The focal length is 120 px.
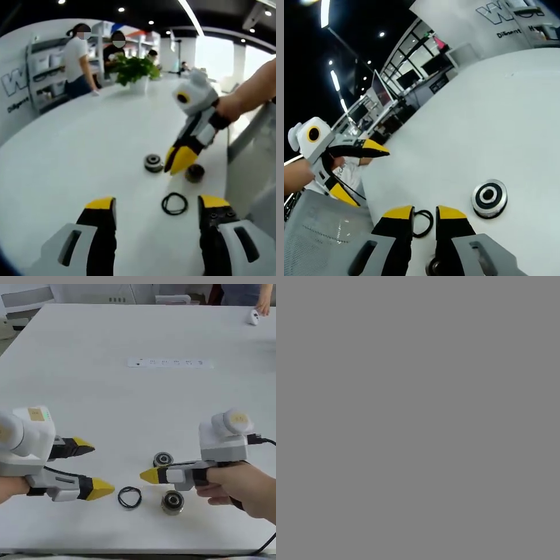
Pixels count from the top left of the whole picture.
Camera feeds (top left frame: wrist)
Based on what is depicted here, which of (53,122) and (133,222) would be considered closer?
(133,222)

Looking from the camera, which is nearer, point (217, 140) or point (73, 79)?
point (217, 140)

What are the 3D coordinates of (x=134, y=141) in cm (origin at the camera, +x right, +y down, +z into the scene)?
(-1.1, 1.1, 35.7)

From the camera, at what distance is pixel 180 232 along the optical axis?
5.52 inches

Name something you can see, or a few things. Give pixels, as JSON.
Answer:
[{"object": "ring", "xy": [174, 204]}]

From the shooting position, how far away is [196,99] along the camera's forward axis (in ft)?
0.608

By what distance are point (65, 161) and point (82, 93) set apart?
3.747ft

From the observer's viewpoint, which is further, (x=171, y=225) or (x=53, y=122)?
(x=53, y=122)

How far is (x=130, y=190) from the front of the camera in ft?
0.730

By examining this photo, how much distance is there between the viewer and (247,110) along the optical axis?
0.600ft

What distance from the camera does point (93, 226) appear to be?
0.203ft

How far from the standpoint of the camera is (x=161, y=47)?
401.7 centimetres

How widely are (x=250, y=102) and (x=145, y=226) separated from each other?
12.45 inches

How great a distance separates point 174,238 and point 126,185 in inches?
5.44

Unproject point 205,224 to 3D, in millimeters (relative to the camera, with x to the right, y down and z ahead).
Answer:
(43, 58, 57)

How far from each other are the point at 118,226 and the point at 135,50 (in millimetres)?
3844

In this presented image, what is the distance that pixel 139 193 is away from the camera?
215 mm

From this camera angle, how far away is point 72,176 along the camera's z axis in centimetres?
26.2
